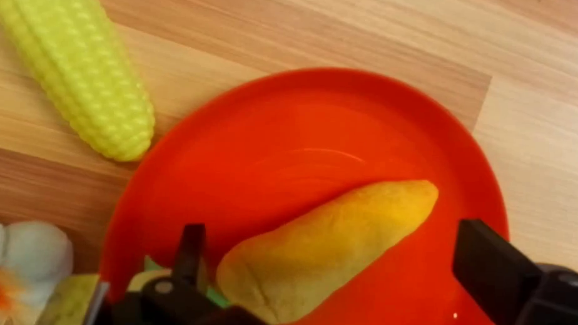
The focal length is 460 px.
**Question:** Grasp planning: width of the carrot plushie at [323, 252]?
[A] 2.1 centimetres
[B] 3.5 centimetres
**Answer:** B

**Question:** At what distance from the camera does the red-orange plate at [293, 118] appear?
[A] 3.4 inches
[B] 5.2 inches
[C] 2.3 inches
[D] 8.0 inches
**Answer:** D

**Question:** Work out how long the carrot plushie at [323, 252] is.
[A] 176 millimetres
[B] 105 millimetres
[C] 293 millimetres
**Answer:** B

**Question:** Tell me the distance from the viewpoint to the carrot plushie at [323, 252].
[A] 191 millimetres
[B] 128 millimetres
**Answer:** A

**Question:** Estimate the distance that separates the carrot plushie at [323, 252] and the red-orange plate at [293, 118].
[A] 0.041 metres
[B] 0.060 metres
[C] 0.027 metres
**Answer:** B

